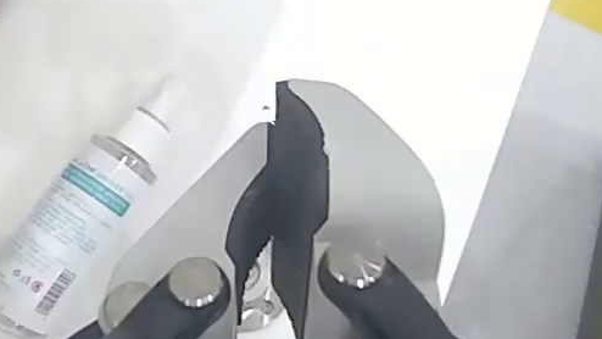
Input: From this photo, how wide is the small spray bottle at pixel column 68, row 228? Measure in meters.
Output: In reality, the small spray bottle at pixel column 68, row 228 is 0.035m wide.
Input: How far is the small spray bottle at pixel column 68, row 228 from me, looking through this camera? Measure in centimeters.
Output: The small spray bottle at pixel column 68, row 228 sits 26.2cm from the camera.
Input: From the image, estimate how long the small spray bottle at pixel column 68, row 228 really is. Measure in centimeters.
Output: The longest measurement of the small spray bottle at pixel column 68, row 228 is around 13.7cm.
